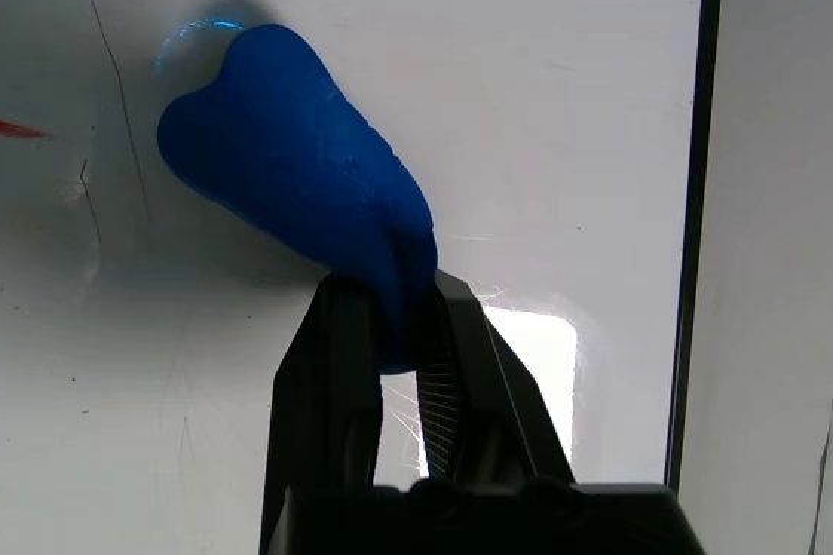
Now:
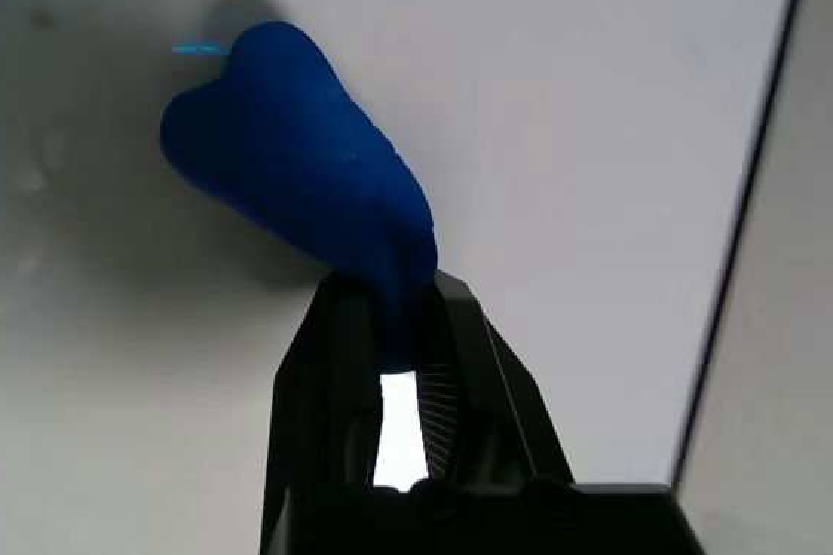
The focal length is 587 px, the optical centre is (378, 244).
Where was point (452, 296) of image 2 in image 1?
on the gripper
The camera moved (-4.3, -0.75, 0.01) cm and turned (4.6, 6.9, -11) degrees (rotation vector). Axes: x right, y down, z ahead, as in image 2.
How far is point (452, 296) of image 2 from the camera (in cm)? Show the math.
Match in image 1: it moves with the camera, so can't triangulate
Estimated depth ≈ 11.4 cm
